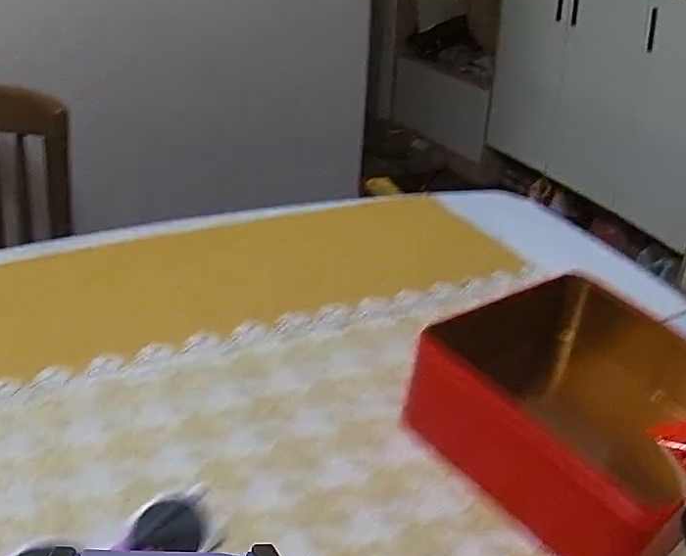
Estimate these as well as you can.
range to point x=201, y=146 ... 4.6 ft
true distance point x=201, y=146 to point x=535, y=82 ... 5.5 ft
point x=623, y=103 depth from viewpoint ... 7.7 ft
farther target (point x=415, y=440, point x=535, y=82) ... Point x=535, y=82
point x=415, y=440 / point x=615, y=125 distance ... 7.3 ft
